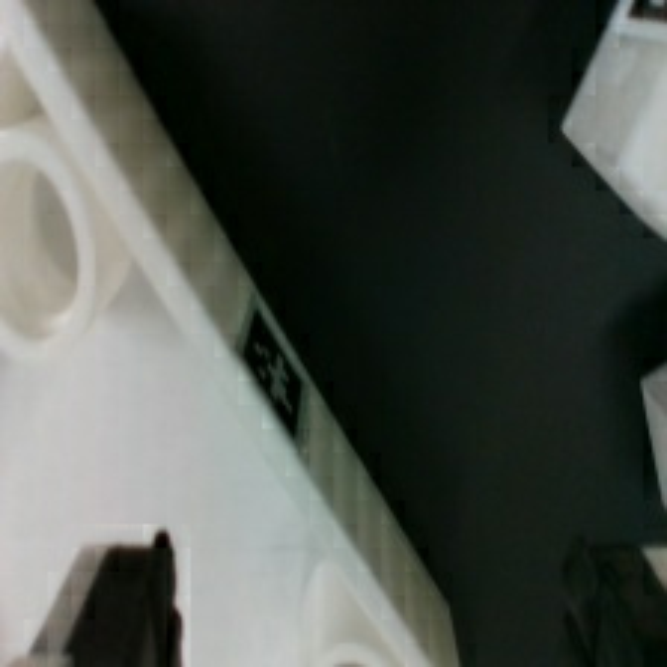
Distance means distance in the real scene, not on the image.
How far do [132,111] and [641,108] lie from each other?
0.404 feet

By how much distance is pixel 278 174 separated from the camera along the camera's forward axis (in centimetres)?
13.7

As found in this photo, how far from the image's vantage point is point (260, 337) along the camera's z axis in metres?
0.136

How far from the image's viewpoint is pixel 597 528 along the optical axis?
0.163m

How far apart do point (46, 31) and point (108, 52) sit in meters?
0.020

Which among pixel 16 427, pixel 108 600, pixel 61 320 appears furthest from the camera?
pixel 16 427

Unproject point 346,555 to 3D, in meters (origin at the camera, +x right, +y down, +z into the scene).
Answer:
(0.002, 0.035, 0.128)

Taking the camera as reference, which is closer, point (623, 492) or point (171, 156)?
point (171, 156)

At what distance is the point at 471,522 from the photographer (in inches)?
6.37

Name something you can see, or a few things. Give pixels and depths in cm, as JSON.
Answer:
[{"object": "leg", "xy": [611, 120], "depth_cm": 11.2}]

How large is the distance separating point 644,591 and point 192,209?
0.114 metres

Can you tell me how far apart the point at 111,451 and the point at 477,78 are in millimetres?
130

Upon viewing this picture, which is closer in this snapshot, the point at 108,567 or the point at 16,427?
the point at 108,567

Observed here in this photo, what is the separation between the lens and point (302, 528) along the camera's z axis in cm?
16.0

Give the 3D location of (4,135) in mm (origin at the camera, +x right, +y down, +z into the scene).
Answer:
(-85, -28, 120)

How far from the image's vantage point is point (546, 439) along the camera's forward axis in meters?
0.155

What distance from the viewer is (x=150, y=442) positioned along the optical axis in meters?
0.153

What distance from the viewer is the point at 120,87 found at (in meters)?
0.125
